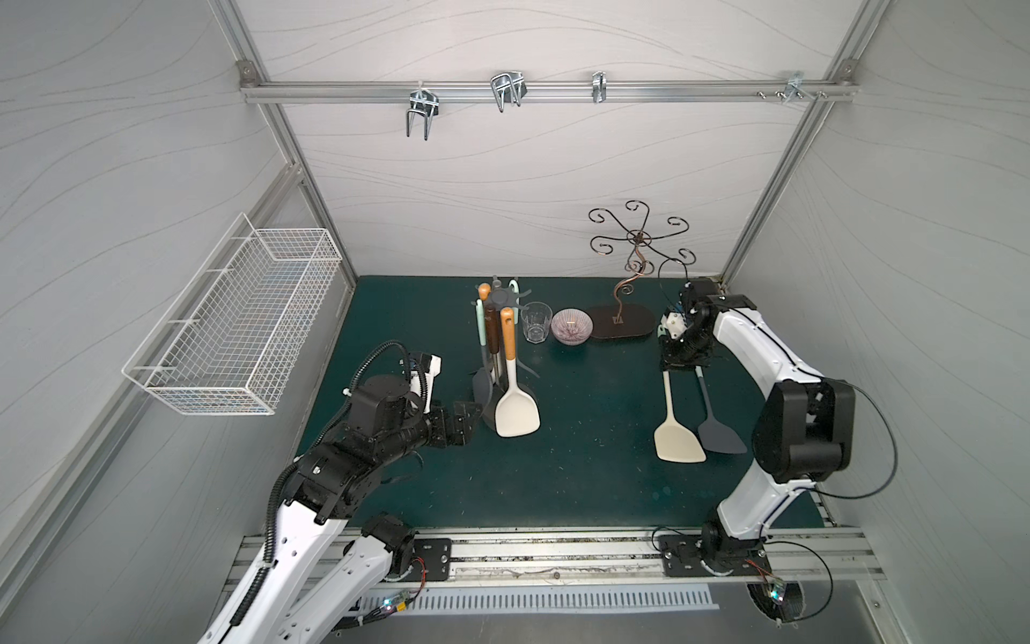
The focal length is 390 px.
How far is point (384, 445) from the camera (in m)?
0.520
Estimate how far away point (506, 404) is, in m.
0.804
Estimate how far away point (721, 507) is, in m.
0.667
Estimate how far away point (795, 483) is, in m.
0.523
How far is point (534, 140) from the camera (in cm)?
93.4
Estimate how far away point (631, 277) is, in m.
0.982
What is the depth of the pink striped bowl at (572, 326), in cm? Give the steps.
Opposite edges: (557, 312), (586, 340)
Physical size ~ 11.0 cm
Size in the image = sqrt((586 - 557)**2 + (340 - 312)**2) = 40 px
Distance = focal length * physical size / size in the image = 390 * 11.0 / 40 = 107.2 cm
